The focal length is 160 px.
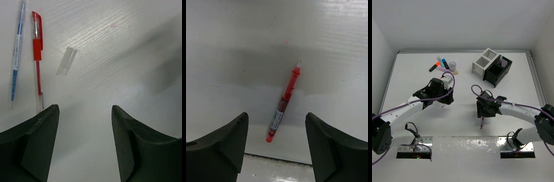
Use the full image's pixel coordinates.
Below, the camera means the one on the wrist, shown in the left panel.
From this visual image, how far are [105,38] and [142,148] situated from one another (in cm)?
21.3

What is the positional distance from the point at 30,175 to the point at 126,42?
0.754ft

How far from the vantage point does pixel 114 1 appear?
0.24 metres

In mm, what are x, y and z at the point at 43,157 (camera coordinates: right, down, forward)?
(-31, 44, 104)

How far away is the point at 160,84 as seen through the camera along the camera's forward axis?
28.3 centimetres

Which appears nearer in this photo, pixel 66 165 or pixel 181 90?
pixel 66 165

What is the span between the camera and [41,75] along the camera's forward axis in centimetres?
23.3

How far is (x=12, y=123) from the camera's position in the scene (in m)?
0.23

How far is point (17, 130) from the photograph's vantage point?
0.09m

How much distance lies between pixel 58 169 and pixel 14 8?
0.819 feet

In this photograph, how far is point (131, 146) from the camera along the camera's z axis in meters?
0.08

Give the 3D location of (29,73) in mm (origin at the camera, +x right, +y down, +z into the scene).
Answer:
(-88, -24, 229)

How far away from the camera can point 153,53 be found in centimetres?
27.1

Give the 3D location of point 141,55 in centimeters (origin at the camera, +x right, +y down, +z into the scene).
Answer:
(8.4, -6.0, 26.6)

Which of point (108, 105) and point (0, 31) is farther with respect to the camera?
point (108, 105)

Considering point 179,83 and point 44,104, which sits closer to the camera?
point 44,104

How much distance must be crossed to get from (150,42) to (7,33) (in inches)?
8.62

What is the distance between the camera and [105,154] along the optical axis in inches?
10.83

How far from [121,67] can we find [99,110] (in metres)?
0.08

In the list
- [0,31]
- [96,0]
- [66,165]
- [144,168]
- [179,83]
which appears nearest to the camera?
[144,168]

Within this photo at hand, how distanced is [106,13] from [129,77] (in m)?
0.11

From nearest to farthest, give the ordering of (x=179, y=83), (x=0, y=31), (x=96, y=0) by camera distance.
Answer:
(x=0, y=31) < (x=96, y=0) < (x=179, y=83)

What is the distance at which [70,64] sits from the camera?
241mm
